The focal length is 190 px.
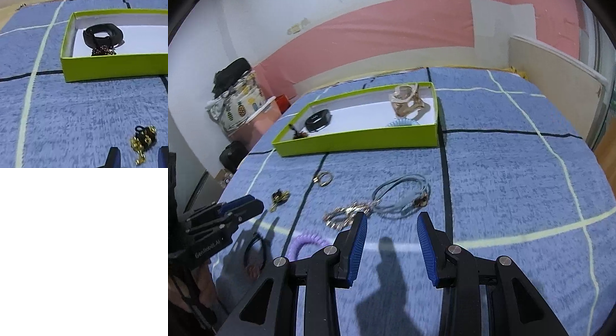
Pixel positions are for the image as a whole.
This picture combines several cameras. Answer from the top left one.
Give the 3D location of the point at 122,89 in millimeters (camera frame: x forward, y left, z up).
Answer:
(205, -43, -6)

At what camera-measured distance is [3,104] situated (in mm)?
214

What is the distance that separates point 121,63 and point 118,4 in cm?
26.2

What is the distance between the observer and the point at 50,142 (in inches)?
6.57

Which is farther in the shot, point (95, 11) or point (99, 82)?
point (95, 11)

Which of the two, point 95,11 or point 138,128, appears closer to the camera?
point 138,128

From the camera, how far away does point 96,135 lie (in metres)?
0.165

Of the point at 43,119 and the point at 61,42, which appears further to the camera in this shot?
the point at 61,42

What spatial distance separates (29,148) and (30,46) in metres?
0.192

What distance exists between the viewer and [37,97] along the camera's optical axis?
21.3cm

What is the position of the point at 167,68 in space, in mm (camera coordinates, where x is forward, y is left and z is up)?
(204, -98, 20)

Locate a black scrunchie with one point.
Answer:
(102, 36)

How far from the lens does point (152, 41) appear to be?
10.86 inches

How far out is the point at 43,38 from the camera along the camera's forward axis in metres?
0.320

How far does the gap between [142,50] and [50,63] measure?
13.3 cm

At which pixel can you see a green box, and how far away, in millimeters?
(156,69), 207 millimeters

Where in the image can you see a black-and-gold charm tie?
(143, 140)

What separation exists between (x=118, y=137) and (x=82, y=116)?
0.042 metres

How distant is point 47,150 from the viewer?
6.33 inches

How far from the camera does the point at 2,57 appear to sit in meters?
0.296
